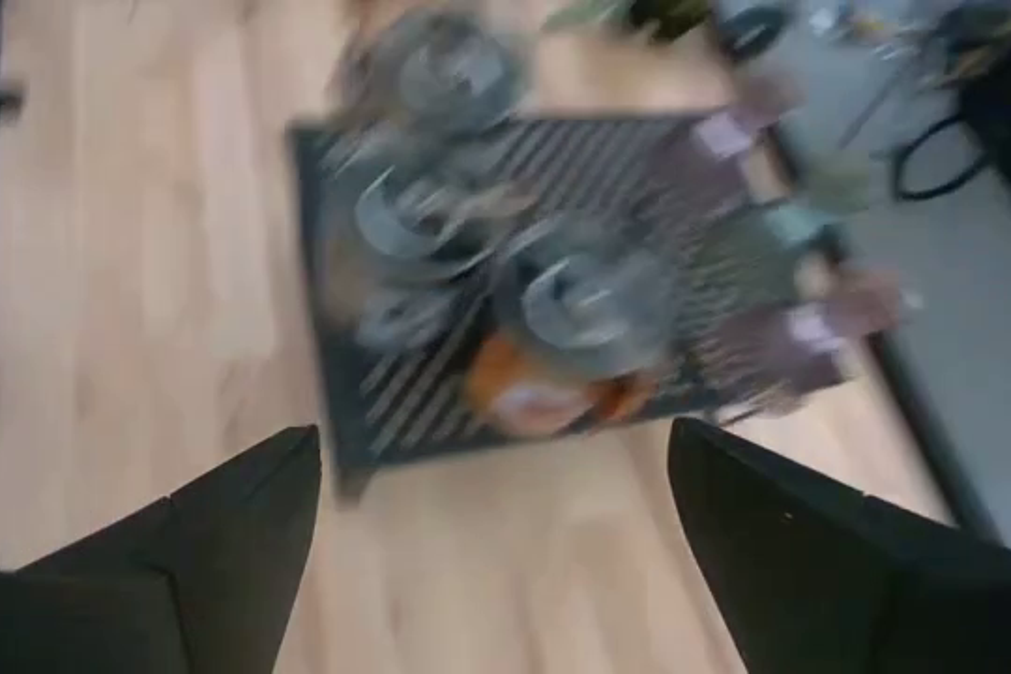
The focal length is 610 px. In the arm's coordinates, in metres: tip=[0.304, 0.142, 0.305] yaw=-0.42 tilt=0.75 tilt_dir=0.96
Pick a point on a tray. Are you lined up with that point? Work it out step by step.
Tray: at (394, 431)
Spot straight below the gripper: (376, 544)
Gap right in the image ≈ -0.003 m
Gap up in the image ≈ 0.048 m
Image right, in the arm's axes = (cos(yaw), sin(yaw)) = (cos(-0.42), sin(-0.42)) = (0.913, -0.408)
Image up, in the arm's axes = (-sin(yaw), cos(yaw)) = (0.408, 0.913)
Move = gap right × image right + gap up × image up = -0.003 × (0.913, -0.408) + 0.048 × (0.408, 0.913) = (0.017, 0.045) m
Target = tip + move = (0.304, 0.142) + (0.017, 0.045) = (0.321, 0.187) m
Length of the move = √(0.017² + 0.045²) = 0.048 m
Lined up (within 0.02 m)? 0.048 ≥ 0.02, so no
